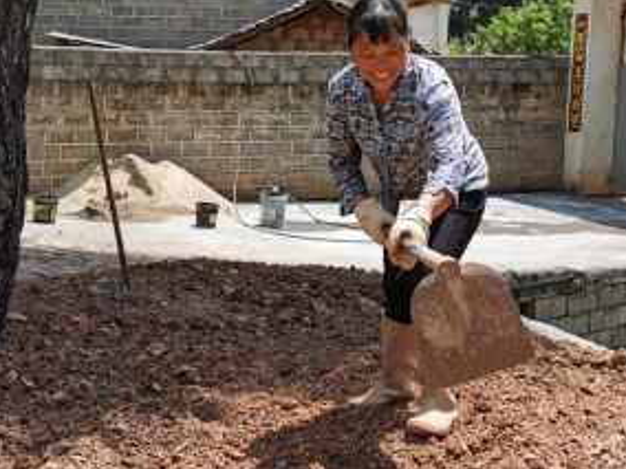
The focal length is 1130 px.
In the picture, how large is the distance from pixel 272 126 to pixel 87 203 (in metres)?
2.70

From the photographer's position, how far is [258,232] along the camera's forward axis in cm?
1160

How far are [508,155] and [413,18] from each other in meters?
21.3

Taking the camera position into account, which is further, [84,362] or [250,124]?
[250,124]

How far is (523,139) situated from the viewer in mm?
14882

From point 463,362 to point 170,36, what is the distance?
15917 millimetres

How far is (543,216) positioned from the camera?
12989 mm

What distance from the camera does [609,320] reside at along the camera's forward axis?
9.19 meters

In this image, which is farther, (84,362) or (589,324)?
(589,324)

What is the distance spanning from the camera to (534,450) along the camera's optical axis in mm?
3786

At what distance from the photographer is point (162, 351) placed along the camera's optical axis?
16.0ft

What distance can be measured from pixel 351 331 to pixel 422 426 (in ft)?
6.06

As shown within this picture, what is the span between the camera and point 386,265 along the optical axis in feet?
13.7

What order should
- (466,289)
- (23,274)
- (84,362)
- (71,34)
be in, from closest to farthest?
(466,289), (84,362), (23,274), (71,34)

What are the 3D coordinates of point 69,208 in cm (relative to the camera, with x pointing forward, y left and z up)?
(1196, 258, 28)

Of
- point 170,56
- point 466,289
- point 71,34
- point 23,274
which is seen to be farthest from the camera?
point 71,34

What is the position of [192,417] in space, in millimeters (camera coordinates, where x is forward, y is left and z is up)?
(4007, 425, -646)

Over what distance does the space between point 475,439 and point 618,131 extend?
11.6 m

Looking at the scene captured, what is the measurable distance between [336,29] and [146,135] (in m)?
5.79

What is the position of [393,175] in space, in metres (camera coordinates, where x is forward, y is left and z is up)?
(4.16, -0.30, 0.22)

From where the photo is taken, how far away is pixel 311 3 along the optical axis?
17537 mm

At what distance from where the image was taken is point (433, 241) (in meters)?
3.99

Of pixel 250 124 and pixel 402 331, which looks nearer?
pixel 402 331
